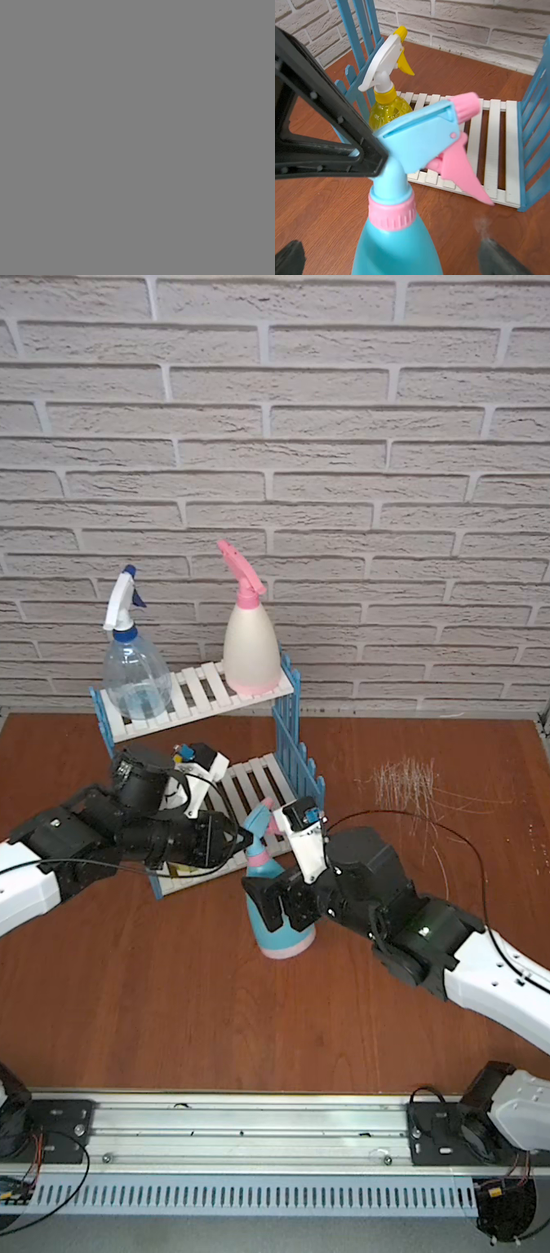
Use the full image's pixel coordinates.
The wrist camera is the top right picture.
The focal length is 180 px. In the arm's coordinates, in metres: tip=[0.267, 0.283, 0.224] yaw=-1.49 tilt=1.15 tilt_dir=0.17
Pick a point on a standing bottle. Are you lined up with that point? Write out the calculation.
Standing bottle: at (397, 268)
Spot straight below the gripper: (401, 260)
Gap right in the picture: about -0.003 m
Gap up in the picture: about -0.003 m
Picture right, in the arm's axes = (cos(yaw), sin(yaw)) = (cos(-1.49), sin(-1.49)) = (0.081, -0.997)
Picture up, in the arm's axes = (-sin(yaw), cos(yaw)) = (0.997, 0.081)
Move = gap right * picture right + gap up * picture up = -0.003 * (0.081, -0.997) + (-0.003) * (0.997, 0.081) = (-0.003, 0.003) m
New position = tip + move = (0.267, 0.283) + (-0.003, 0.003) = (0.264, 0.286) m
Length of the move = sqrt((-0.003)^2 + 0.003^2) = 0.004 m
Lined up (within 0.02 m)? 0.004 < 0.02, so yes
